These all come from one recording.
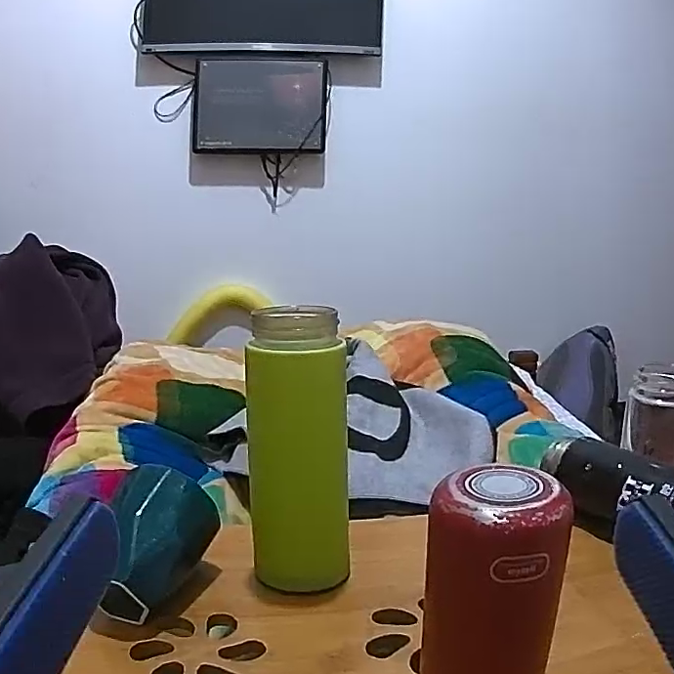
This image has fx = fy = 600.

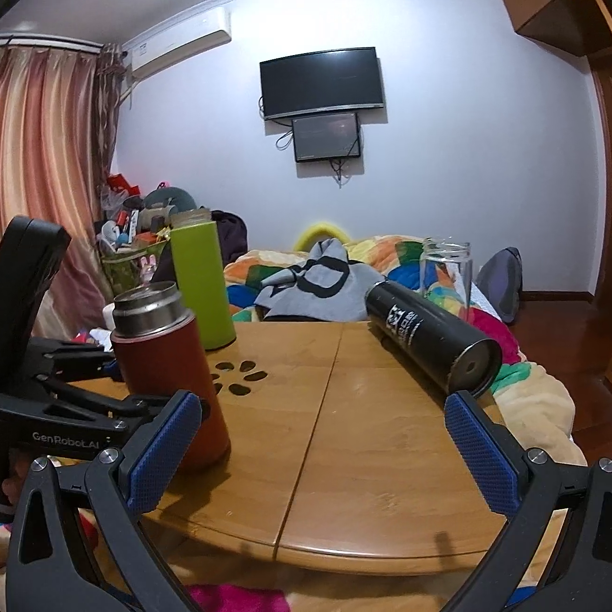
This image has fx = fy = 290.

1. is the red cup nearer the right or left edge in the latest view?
left
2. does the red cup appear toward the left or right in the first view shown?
right
